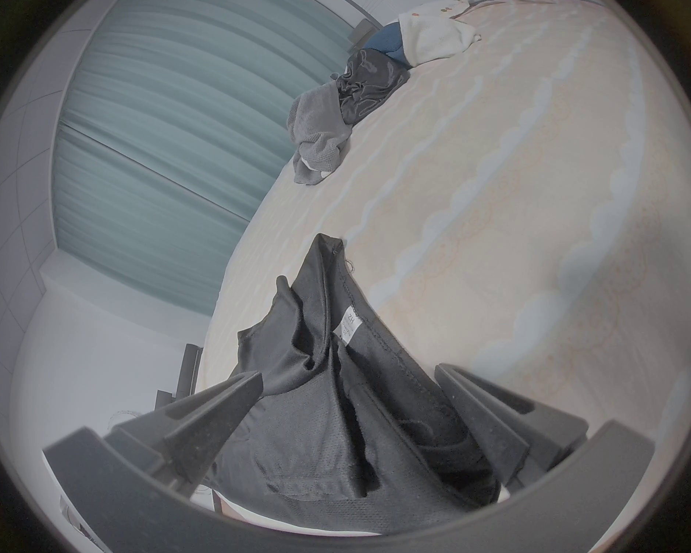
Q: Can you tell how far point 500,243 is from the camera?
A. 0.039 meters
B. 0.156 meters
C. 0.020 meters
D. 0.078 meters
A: D
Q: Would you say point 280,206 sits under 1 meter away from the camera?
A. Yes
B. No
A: A
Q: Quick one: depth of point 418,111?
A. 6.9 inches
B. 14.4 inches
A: A
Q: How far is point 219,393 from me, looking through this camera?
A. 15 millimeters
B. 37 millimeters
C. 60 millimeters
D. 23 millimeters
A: C
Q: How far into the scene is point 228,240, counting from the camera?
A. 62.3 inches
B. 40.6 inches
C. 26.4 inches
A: A
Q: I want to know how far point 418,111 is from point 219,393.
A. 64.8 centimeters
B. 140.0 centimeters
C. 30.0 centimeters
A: C
